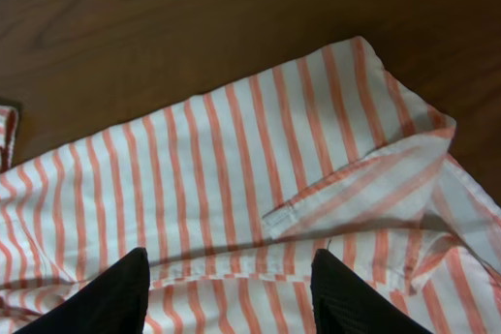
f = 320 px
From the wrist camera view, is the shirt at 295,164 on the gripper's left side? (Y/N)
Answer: N
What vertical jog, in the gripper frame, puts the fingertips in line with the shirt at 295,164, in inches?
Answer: 1.6 inches down
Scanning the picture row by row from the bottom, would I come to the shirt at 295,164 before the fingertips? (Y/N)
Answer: N
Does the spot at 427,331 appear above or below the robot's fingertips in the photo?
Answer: below
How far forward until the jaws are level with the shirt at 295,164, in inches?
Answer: 6.3 inches
